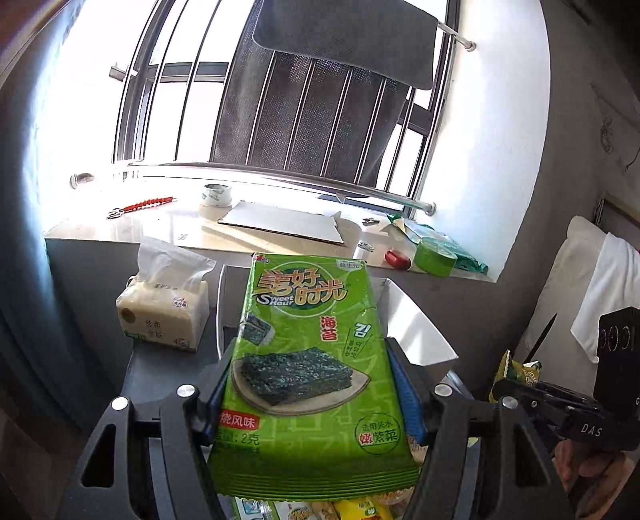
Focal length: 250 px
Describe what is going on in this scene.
A black gripper is holding up a green snack packet in front of a window with metal bars. The windowsill behind it has assorted small items on it, and a pack of tissues sits just below the sill. More snack packets are visible beneath the gripper, and part of someone's hand shows at the lower right.

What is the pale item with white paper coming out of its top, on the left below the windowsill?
It is a pack of tissues.

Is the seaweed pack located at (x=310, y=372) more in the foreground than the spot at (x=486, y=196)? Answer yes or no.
yes

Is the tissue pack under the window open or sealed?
Open, with a tissue sticking out

